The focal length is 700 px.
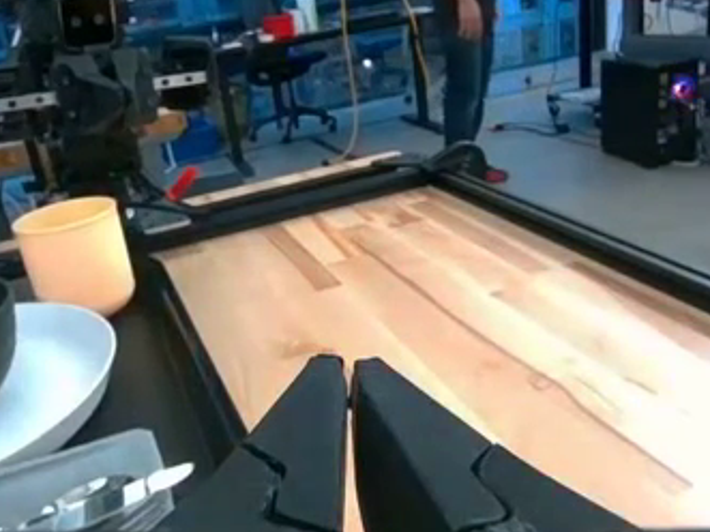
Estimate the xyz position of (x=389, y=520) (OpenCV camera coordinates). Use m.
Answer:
(0.004, 0.030, 0.084)

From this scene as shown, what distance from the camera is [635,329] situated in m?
0.473

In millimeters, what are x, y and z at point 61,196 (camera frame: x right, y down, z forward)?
(-293, -70, 676)

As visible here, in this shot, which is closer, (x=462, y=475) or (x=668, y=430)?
(x=462, y=475)

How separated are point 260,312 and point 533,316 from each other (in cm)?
21.0

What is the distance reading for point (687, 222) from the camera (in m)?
2.859

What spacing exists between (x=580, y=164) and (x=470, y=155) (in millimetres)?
3062

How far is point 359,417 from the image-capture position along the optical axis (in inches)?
3.59

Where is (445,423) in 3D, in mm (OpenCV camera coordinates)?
(10, 18, 82)

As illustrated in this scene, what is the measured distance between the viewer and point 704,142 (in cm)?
367.0

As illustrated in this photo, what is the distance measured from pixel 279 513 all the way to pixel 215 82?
0.577m

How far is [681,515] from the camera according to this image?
0.321 m

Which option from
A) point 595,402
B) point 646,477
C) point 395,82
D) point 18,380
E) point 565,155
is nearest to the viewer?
point 646,477

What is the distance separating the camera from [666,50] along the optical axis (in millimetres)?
3582

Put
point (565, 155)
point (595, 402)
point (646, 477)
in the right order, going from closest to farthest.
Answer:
point (646, 477)
point (595, 402)
point (565, 155)

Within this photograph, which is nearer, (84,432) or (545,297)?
(84,432)

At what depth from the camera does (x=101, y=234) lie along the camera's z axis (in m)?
0.556

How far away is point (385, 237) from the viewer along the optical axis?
68.8cm

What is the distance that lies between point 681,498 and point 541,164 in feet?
11.878

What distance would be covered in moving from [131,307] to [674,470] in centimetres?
43.1

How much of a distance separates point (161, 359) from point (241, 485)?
46.2 centimetres

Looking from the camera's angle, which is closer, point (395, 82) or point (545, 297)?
point (545, 297)

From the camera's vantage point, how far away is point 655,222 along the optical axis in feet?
9.512
